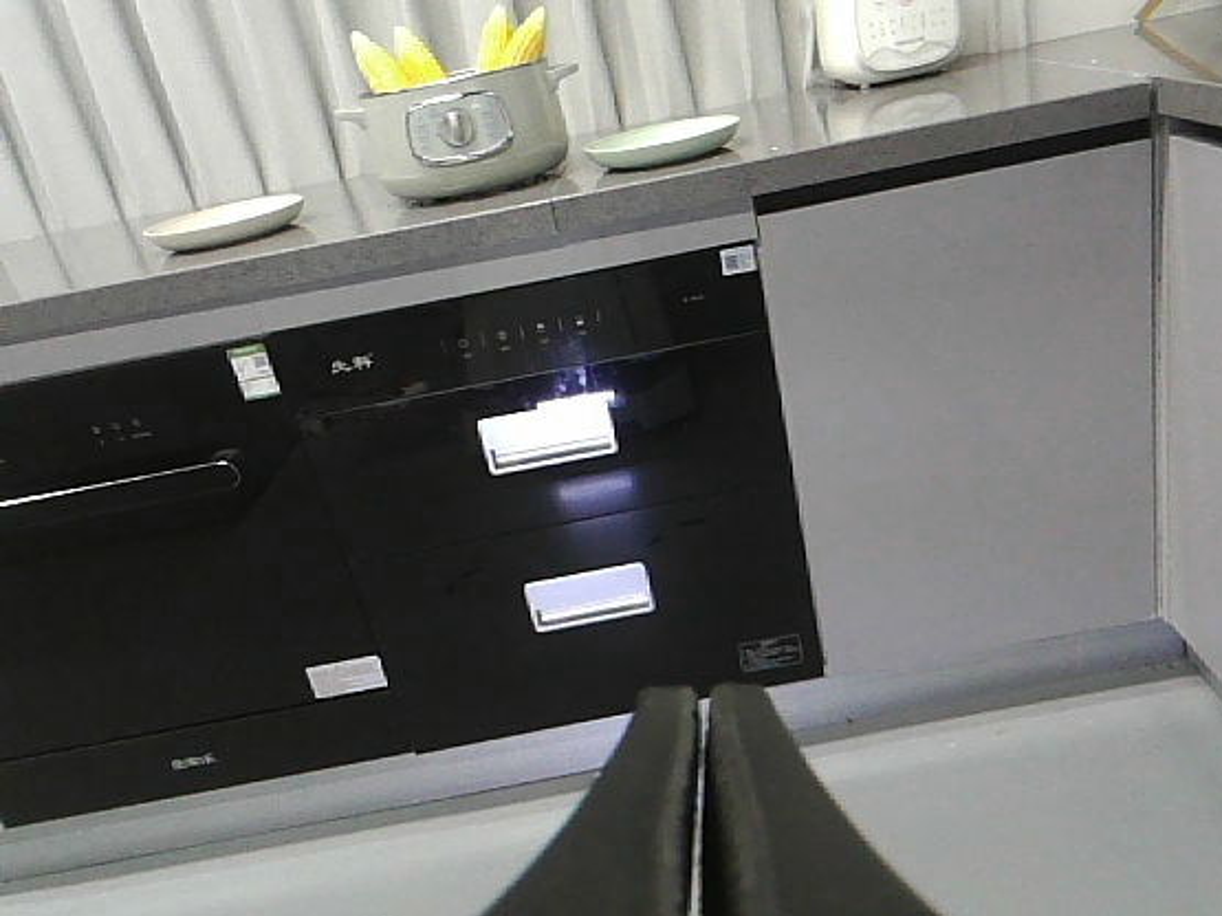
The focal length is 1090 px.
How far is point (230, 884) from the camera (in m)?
1.54
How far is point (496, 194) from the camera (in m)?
1.34
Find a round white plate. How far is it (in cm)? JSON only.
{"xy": [232, 221], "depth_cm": 133.0}
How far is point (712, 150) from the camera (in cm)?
134.3
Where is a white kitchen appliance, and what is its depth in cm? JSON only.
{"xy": [873, 42], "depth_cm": 159.0}
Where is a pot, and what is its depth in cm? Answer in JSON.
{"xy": [467, 133], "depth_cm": 128.3}
